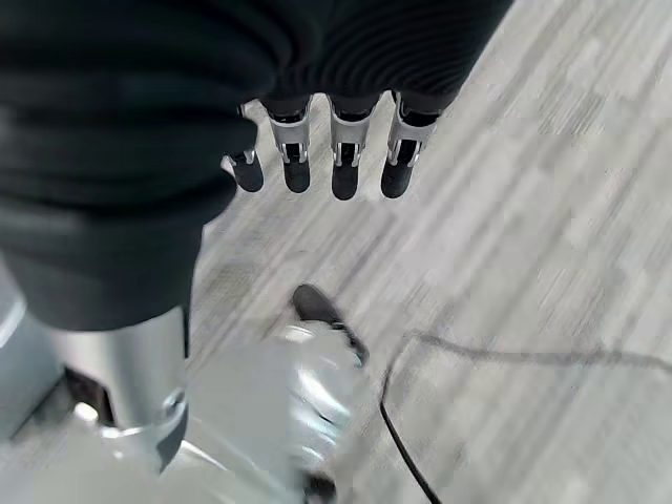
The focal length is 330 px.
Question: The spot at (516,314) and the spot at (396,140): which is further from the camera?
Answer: spot at (516,314)

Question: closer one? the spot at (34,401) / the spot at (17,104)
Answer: spot at (17,104)

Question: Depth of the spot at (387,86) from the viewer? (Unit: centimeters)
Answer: 8.2

